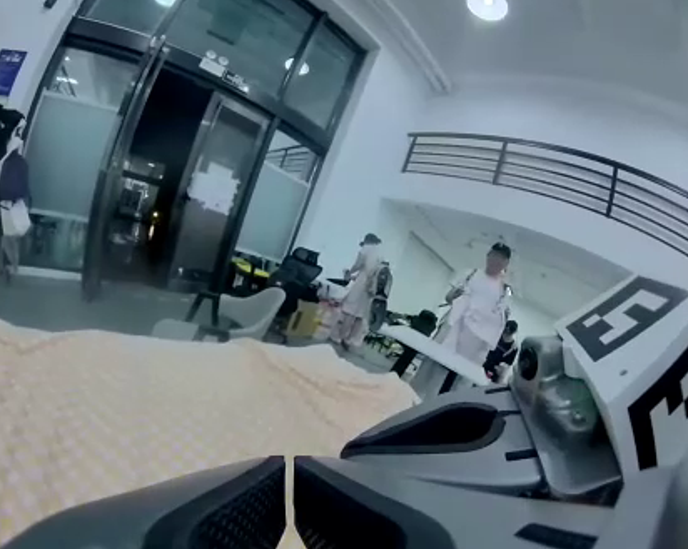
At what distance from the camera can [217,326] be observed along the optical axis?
3.991 ft

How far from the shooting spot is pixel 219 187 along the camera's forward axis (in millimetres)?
2738

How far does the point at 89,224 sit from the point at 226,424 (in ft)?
8.075

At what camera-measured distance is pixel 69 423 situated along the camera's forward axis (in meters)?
0.138

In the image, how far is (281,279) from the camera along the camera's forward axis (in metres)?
2.473

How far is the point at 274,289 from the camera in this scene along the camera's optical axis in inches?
45.27

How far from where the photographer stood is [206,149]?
2515 millimetres

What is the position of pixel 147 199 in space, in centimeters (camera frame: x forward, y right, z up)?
(220.1, -199.6, 91.5)

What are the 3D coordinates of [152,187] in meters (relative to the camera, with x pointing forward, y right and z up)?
(2.213, -1.933, 1.036)

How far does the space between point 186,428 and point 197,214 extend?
9.678 feet

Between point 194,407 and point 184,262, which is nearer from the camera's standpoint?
point 194,407

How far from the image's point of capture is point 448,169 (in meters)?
3.770

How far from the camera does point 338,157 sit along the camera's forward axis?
3.428 meters

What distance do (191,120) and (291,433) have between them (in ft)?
10.398

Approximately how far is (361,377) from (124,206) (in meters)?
2.880

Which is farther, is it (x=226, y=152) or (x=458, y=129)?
(x=458, y=129)

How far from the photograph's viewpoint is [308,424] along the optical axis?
0.349 m

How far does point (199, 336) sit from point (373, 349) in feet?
10.771

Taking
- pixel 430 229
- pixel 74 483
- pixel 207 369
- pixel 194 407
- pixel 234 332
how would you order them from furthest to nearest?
pixel 430 229 > pixel 234 332 > pixel 207 369 > pixel 194 407 > pixel 74 483

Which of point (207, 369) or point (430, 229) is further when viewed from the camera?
point (430, 229)

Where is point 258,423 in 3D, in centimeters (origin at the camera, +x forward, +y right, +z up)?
(30.5, -11.8, -21.2)

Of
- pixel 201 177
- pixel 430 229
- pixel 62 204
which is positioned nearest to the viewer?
pixel 62 204

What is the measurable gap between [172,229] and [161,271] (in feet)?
1.659
